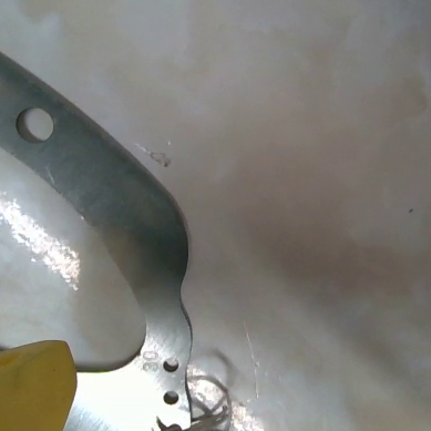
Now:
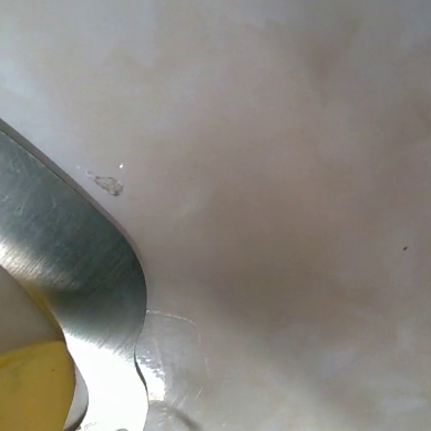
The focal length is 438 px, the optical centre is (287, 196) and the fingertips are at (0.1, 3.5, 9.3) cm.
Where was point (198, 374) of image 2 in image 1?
[234, 316]
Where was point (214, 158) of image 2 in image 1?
[238, 135]
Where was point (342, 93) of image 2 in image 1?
[339, 78]
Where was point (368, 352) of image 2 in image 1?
[386, 307]
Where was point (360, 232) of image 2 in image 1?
[367, 195]
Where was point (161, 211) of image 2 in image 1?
[198, 177]
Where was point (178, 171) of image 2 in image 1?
[211, 145]
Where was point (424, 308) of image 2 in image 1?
out of view
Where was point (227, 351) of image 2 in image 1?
[257, 298]
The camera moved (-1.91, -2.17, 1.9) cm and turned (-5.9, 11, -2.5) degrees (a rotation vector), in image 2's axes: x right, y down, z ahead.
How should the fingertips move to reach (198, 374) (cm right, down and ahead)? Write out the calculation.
Same point in image 1: (234, 316)
Lens distortion: small
Without the rotation = (234, 316) rotated by (5.9, -11, 2.5) degrees = (143, 268)
Shift in y = 268 - 374 = -106 px
Pixels from centre = 268 - 196 = 72 px
Depth = (focal length * move down - pixels from centre * move ahead) / shift = (438 * (-2.17) - 72 * 1.9) / (-106) = (-950.46 - 136.8) / (-106) = -1087.26 / (-106) = 10.3 cm
Right of the camera = (x - centre x) * depth / focal length = (198 - 287) * 10.3 / 438 = -2.1 cm
Down from the camera = (y - centre y) * depth / focal length = (374 - 196) * 10.3 / 438 = 4.2 cm
From the fingertips = (right, down, depth) - fingertips = (-2.1, 4.2, 10.3) - (0.1, 3.5, 9.3) = (-2.2, 0.7, 1.0) cm
Would closing now pinch that exact spot? maybe
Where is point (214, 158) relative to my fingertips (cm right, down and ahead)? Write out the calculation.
Same point in image 1: (238, 135)
Lens distortion: small
Without the rotation = (238, 135) rotated by (5.9, -11, 2.5) degrees = (152, 80)
Shift in y = 80 - 158 = -78 px
Pixels from centre = 80 - 196 = -116 px
Depth = (focal length * move down - pixels from centre * move ahead) / shift = (438 * (-2.17) - (-116) * 1.9) / (-78) = (-950.46 - (-220.4)) / (-78) = -730.06 / (-78) = 9.4 cm
Right of the camera = (x - centre x) * depth / focal length = (214 - 287) * 9.4 / 438 = -1.6 cm
Down from the camera = (y - centre y) * depth / focal length = (158 - 196) * 9.4 / 438 = -0.8 cm
From the fingertips = (right, down, depth) - fingertips = (-1.6, -0.8, 9.4) - (0.1, 3.5, 9.3) = (-1.7, -4.3, 0.1) cm
Would closing now pinch that exact spot? no
